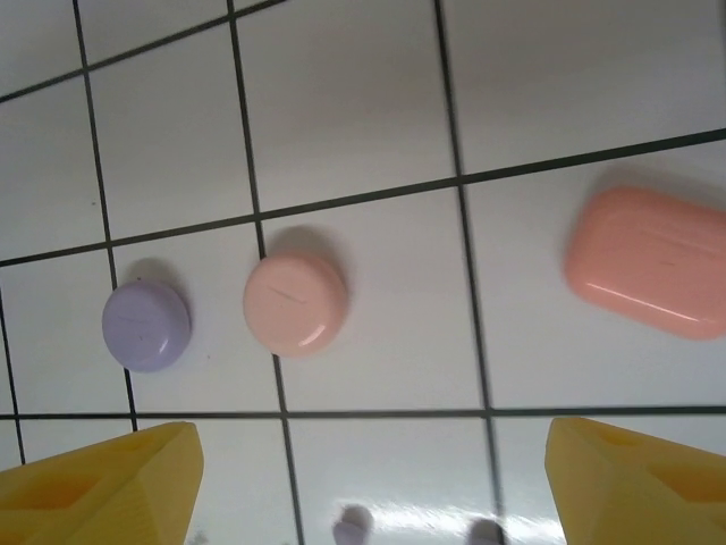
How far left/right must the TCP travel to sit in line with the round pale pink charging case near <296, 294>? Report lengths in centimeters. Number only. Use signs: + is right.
-3.1
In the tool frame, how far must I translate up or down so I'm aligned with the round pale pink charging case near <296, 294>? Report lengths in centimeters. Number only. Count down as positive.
2.2
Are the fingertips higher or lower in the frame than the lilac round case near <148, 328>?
lower
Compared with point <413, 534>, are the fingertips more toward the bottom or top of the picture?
top
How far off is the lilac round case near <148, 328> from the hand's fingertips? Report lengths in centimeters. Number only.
17.2
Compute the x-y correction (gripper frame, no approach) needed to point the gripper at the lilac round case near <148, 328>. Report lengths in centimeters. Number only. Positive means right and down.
-11.1, 5.1
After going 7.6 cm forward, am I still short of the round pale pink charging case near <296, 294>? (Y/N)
Y
